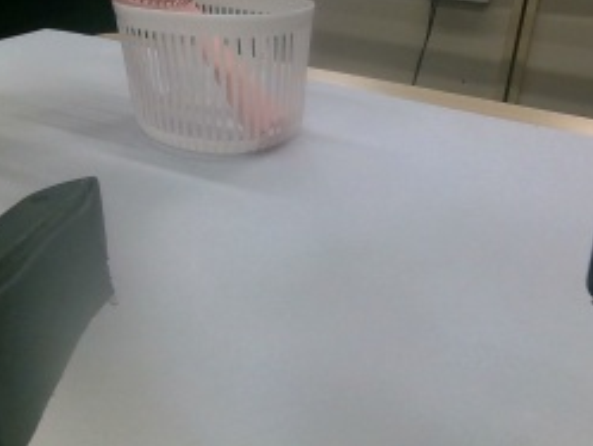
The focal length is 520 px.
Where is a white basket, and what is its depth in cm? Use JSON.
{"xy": [217, 56], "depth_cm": 31.3}
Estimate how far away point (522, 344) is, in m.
0.206
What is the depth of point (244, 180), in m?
0.322
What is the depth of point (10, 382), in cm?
6.2
